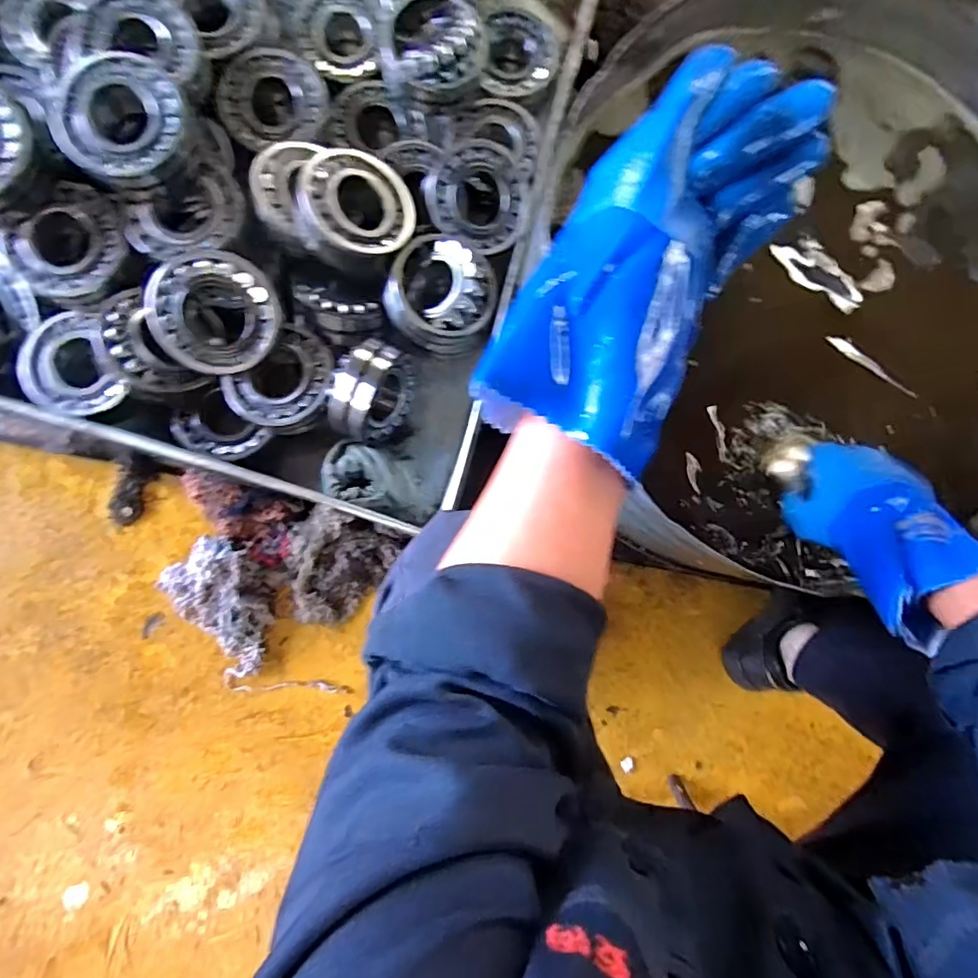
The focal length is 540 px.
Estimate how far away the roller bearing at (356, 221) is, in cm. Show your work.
Opposite edges: (355, 149), (355, 274)
True size ≈ 12.8 cm
Size in pixels = 274 - 149 = 125 px
Depth = focal length · true size / size in pixels = 540 · 12.8 / 125 = 55.3 cm
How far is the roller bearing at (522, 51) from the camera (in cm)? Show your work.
Opposite edges: (521, 5), (521, 98)
True size ≈ 11.0 cm
Size in pixels = 98 - 5 = 93 px
Depth = focal length · true size / size in pixels = 540 · 11.0 / 93 = 63.9 cm
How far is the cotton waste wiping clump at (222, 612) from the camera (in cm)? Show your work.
Opposite edges: (166, 567), (258, 671)
True size ≈ 18.0 cm
Size in pixels = √((258 - 166)² + (671 - 567)²) = 139 px
Depth = focal length · true size / size in pixels = 540 · 18.0 / 139 = 69.9 cm
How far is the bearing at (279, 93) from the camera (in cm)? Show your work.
Opposite edges: (214, 99), (329, 99)
True size ≈ 12.3 cm
Size in pixels = 329 - 214 = 115 px
Depth = focal length · true size / size in pixels = 540 · 12.3 / 115 = 57.8 cm
